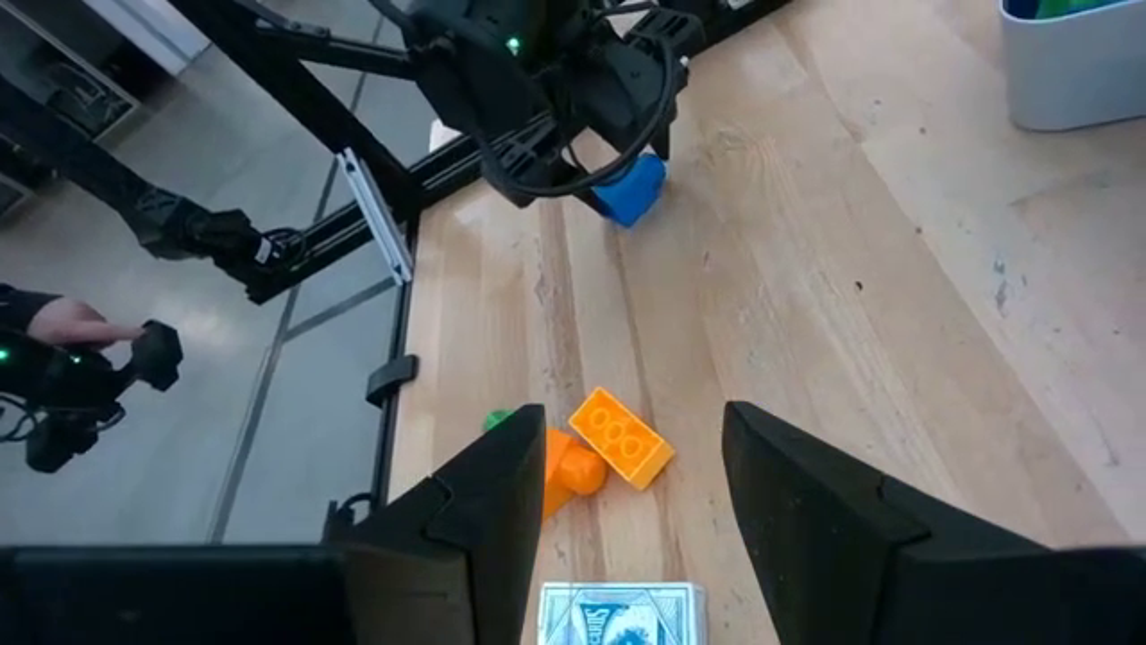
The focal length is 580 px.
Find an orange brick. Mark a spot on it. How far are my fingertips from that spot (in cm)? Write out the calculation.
Where the fingertips would meet: at (631, 424), depth ≈ 10.9 cm
Orange brick: at (634, 448), depth ≈ 34.9 cm
Forward = object depth - fingertip depth = 34.9 - 10.9 = 24.0 cm
Right of the fingertips ≈ 2.5 cm
Down from the fingertips ≈ 5.6 cm
Distance = sqrt(forward^2 + right^2 + down^2) = sqrt(24.0^2 + 2.5^2 + 5.6^2) = 24.8 cm
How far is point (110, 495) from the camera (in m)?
2.461
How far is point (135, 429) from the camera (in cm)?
267.6
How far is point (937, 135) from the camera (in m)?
0.375
